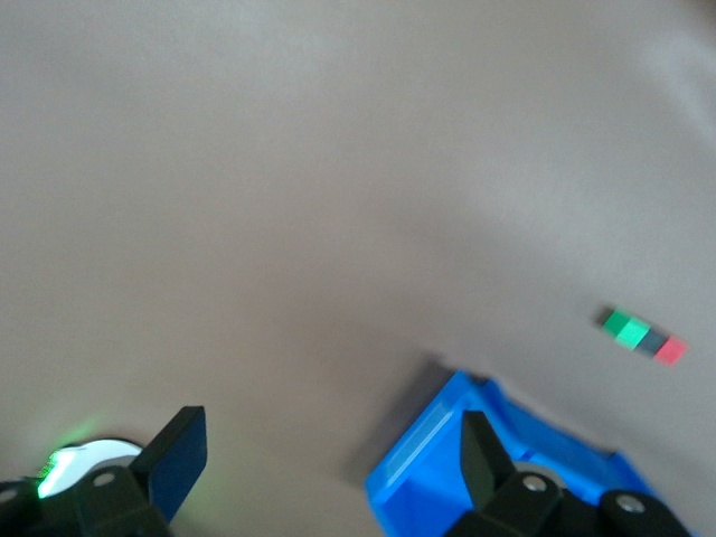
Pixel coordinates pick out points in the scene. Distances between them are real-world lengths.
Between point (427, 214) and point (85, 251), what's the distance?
45.7 centimetres.
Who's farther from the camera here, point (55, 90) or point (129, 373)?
Point (129, 373).
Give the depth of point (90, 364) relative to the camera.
63.2 centimetres.
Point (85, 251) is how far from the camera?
57.5 centimetres.
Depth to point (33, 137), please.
52.8 centimetres.
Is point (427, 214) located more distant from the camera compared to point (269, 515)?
No.
